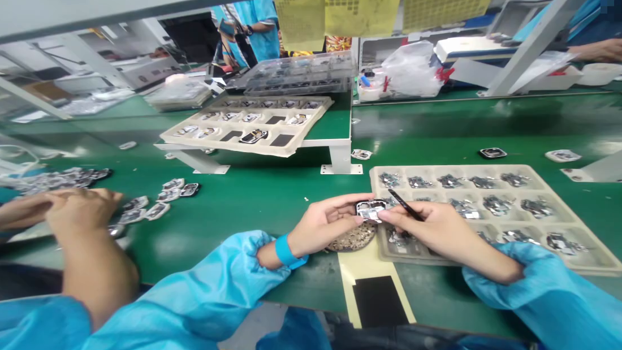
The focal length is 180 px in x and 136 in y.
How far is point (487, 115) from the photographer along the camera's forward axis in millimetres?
623

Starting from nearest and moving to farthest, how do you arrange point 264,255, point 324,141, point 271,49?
point 264,255, point 324,141, point 271,49

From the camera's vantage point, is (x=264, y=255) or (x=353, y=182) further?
(x=353, y=182)

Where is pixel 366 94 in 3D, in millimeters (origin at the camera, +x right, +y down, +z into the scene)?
(204, -390, 611)

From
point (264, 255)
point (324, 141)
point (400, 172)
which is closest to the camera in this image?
point (264, 255)

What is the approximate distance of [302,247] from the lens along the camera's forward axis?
225 mm

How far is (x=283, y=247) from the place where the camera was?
24.4cm

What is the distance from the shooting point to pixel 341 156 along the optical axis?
1.138ft

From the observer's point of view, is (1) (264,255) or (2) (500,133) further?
(2) (500,133)

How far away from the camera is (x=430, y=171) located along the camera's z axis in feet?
1.148

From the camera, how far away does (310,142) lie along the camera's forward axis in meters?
0.305

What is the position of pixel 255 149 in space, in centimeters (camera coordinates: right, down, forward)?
(-8.9, -5.6, 29.6)

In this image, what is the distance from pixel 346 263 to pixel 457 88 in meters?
0.787

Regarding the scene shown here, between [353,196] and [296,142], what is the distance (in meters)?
0.146

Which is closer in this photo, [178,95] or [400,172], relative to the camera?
[400,172]

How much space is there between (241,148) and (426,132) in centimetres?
82.9

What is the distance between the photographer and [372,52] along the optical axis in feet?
8.159

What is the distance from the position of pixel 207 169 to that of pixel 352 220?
1.420 feet

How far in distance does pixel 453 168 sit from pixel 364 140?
51.6cm

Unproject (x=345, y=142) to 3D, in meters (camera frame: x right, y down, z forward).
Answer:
(0.062, -0.076, 0.305)

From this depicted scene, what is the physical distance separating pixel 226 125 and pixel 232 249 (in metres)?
0.298

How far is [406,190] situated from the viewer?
328 mm

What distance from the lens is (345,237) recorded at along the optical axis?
12.09 inches
